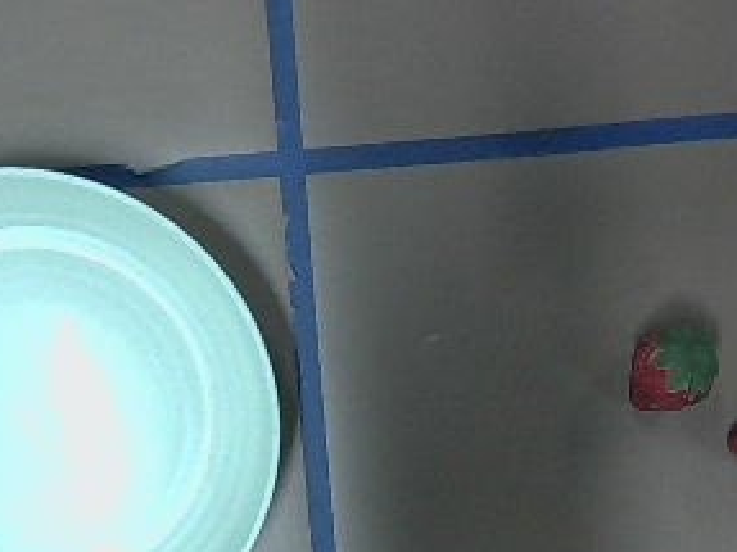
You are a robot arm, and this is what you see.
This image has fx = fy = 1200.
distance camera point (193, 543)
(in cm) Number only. 47.2
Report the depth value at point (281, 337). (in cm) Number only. 47.6
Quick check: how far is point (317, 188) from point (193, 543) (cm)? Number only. 14.9
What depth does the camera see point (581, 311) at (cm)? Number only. 47.9
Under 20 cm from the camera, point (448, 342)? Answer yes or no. No.
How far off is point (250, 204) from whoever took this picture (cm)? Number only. 47.1
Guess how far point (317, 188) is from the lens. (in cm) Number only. 47.1
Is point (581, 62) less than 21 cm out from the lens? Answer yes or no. No.
